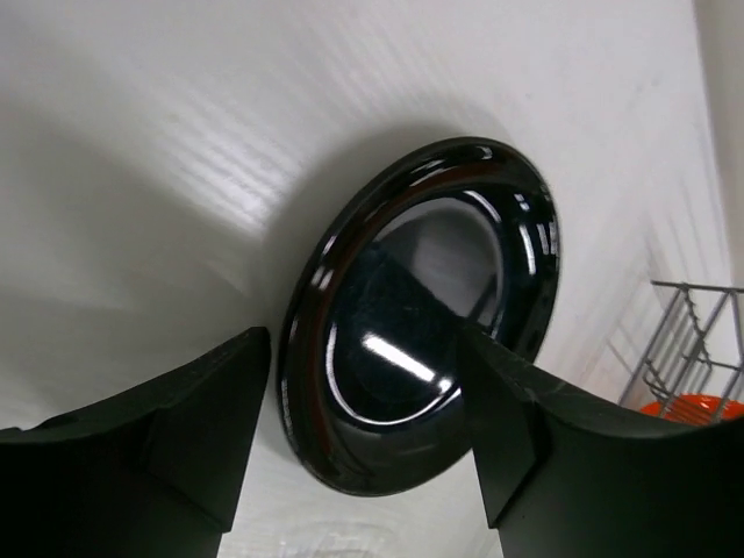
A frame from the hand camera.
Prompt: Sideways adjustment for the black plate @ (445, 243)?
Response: Right 3.4 centimeters.

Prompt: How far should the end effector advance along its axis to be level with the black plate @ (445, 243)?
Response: Around 4.4 centimeters.

